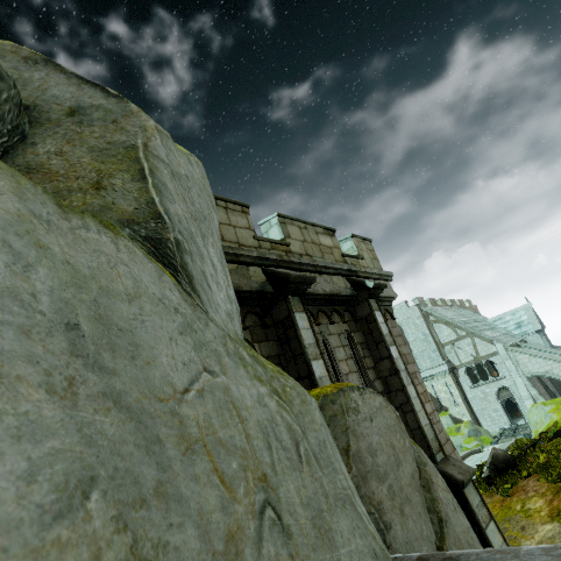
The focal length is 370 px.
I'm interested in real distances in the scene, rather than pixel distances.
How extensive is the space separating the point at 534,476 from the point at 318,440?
16.8 m

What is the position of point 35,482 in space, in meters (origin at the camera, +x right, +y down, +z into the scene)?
(-0.55, 0.45, 0.87)

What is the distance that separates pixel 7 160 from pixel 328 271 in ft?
22.8

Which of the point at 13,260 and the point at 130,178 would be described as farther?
the point at 130,178

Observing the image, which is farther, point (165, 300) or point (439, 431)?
point (439, 431)

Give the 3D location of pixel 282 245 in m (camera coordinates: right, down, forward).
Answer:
(0.05, -0.78, 8.10)

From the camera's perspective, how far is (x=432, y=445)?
26.5ft

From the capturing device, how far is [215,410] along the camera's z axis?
172 cm

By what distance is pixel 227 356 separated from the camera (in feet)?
6.98

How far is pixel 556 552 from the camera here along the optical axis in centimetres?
194

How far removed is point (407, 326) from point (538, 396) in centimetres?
1258

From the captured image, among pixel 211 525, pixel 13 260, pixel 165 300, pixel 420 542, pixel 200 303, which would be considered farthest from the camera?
pixel 420 542

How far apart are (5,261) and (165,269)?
109 centimetres

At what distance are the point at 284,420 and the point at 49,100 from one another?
10.4 feet

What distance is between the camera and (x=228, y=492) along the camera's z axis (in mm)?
1484

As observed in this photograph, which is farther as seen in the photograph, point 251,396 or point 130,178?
point 130,178

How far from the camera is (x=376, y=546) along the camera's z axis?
2.39 m

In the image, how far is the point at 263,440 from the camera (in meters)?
1.94

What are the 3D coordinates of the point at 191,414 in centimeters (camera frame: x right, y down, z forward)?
(-36, 55, 155)

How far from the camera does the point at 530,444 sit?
16061 millimetres

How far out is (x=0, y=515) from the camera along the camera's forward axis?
0.78m

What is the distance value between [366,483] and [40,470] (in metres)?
4.09

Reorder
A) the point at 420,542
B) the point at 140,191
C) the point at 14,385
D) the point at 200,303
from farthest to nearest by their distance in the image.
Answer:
1. the point at 420,542
2. the point at 140,191
3. the point at 200,303
4. the point at 14,385
